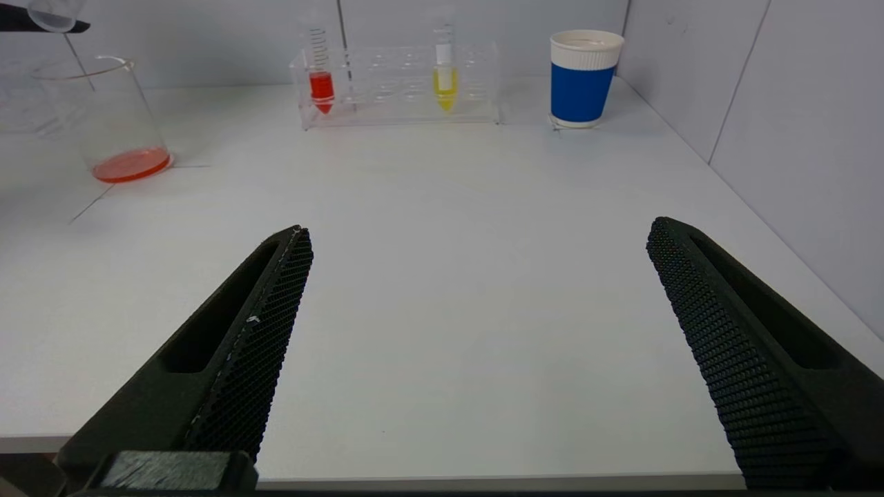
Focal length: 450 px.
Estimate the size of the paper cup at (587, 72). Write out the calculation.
Real size ≈ 11.0 cm
Opposite edges: (587, 30), (587, 127)
Size in pixels = 127 - 30 = 97 px
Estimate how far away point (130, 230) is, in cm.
38.5
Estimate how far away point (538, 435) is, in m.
0.23
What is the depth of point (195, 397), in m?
0.07
